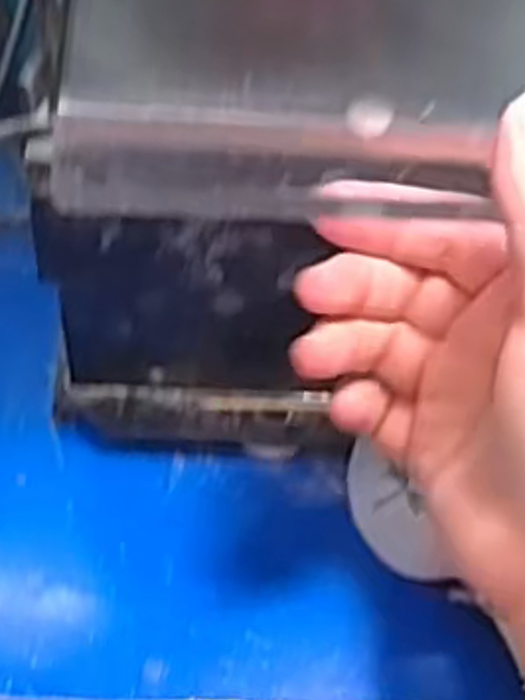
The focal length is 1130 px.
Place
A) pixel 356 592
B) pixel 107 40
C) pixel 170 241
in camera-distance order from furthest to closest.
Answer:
1. pixel 356 592
2. pixel 170 241
3. pixel 107 40

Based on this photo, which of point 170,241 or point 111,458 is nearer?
point 170,241

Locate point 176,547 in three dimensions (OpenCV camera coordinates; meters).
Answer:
(-0.030, 0.068, 0.382)

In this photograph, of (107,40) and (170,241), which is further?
(170,241)

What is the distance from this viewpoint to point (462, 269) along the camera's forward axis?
11.91 inches

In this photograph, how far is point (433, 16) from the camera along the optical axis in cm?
32.1

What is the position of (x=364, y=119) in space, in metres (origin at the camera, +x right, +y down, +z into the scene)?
(0.025, -0.057, 0.294)

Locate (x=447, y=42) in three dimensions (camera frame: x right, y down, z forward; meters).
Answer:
(0.049, -0.081, 0.314)

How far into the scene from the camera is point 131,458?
1.331ft

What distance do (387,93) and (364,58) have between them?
0.051 ft

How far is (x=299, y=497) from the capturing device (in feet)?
1.30

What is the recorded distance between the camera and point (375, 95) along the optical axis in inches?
11.74

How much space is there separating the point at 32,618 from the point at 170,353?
0.334ft

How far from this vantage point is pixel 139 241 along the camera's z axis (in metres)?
0.34

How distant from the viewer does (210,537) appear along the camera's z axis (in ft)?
1.26

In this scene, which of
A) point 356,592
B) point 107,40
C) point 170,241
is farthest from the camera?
point 356,592

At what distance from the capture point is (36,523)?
38.7 centimetres

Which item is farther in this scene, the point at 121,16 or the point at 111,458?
the point at 111,458

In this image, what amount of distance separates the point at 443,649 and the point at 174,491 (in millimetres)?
108

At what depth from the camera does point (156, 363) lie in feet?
1.30

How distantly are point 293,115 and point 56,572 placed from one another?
0.18 m

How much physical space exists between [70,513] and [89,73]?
160 mm

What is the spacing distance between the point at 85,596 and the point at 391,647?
104 mm
